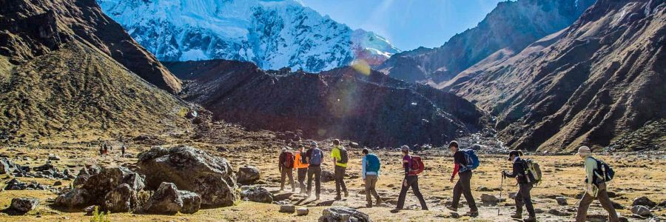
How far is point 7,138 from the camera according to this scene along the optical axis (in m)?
77.1

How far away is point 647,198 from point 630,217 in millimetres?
5484

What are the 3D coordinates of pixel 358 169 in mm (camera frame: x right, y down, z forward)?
(3027, 6888, 51594)

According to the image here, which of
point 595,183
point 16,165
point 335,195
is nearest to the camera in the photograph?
point 595,183

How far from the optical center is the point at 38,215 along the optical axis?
40.2ft

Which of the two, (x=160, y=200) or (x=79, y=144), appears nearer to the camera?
(x=160, y=200)

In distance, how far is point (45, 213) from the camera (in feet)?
41.2

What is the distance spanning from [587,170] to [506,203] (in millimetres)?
8048

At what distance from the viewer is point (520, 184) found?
15.2 metres

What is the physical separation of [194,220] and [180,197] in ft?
4.07

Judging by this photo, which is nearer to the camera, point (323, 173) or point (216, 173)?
point (216, 173)

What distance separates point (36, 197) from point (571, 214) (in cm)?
1968

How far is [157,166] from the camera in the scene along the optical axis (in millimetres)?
17391

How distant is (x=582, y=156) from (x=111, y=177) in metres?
15.1

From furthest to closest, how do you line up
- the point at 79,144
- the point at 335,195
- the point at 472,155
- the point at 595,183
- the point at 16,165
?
the point at 79,144
the point at 16,165
the point at 335,195
the point at 472,155
the point at 595,183

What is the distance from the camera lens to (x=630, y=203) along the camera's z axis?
825 inches

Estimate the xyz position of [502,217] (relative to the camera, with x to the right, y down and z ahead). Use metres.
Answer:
(6.15, 3.89, 15.84)

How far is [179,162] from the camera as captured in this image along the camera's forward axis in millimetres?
17328

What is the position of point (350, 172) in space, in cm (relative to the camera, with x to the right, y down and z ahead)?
(173, 616, 4338)

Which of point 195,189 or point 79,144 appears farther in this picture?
point 79,144

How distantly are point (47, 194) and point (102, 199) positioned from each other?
384cm

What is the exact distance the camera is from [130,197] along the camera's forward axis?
13922mm

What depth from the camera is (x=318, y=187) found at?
20375 mm
